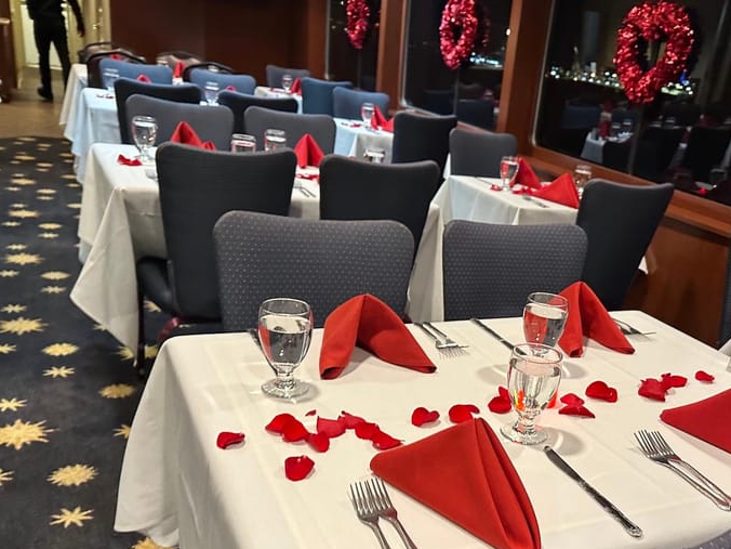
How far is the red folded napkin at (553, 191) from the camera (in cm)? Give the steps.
Edges: (532, 193), (578, 193)
Real size across the view ≈ 20.9 cm
Apparent size = 578 - 532 = 46 px
Focal length ≈ 710 px
Depth = focal length × real size / apparent size = 710 × 20.9 / 46 = 322.6 cm
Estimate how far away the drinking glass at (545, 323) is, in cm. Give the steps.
Edges: (546, 292), (546, 346)
Real size across the view ≈ 10.4 cm
Apparent size = 346 - 292 = 54 px
Depth = focal length × real size / apparent size = 710 × 10.4 / 54 = 136.7 cm
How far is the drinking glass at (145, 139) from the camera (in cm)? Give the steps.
Edges: (143, 115), (143, 163)
Real size across the view ≈ 17.7 cm
Apparent size = 163 - 115 = 48 px
Depth = focal length × real size / apparent size = 710 × 17.7 / 48 = 261.8 cm
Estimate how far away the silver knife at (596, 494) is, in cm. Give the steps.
Edges: (543, 446), (641, 537)
Real size across the view ≈ 17.8 cm
Apparent size = √((641 - 543)² + (537 - 446)²) = 134 px
Depth = focal length × real size / apparent size = 710 × 17.8 / 134 = 94.3 cm
